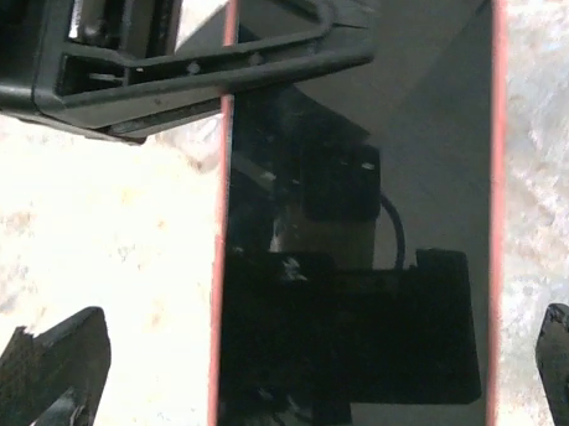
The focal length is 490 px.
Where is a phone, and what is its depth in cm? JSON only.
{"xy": [357, 266], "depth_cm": 12.3}
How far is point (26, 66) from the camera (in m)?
0.105
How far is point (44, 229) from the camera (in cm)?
40.1
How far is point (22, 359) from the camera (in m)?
0.071
